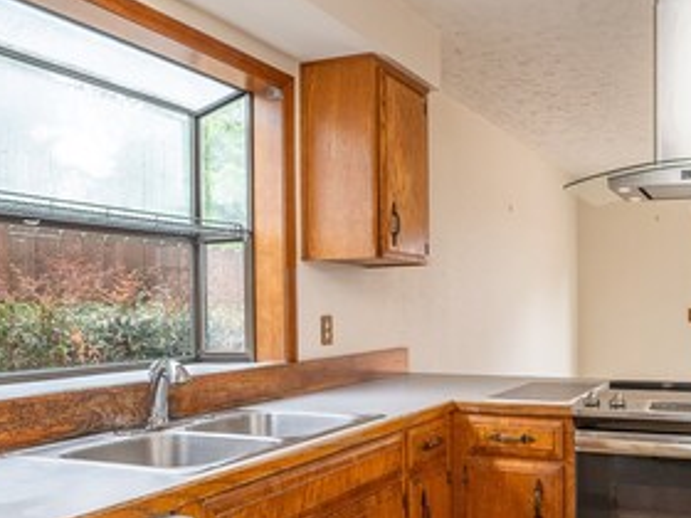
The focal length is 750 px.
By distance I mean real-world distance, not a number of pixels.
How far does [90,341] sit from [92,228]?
0.33 meters

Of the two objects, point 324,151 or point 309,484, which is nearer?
point 309,484

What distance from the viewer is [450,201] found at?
392cm

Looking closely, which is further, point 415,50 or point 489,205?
point 489,205

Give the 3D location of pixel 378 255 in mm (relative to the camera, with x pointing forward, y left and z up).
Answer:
(2708, -131, 10)

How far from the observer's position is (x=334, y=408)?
2.40m

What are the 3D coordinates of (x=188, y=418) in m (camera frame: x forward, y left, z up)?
(2.25, 0.43, -0.46)

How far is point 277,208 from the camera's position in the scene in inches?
108

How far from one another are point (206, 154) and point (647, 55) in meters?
1.89

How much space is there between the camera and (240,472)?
154cm

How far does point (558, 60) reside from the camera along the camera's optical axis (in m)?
3.29

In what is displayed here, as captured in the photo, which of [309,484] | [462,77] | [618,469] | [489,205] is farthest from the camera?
[489,205]

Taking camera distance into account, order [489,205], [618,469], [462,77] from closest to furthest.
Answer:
[618,469], [462,77], [489,205]

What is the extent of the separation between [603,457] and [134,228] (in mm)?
1595

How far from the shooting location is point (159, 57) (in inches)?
98.5

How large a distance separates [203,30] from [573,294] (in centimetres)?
462

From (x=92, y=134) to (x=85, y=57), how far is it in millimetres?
216

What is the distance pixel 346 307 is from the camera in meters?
3.06

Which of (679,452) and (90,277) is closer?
(679,452)

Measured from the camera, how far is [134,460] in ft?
6.57

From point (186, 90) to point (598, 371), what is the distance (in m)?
4.72

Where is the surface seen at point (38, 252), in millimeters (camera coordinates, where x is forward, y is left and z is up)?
(2238, 809, 9)

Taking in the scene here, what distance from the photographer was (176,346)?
2.64 metres
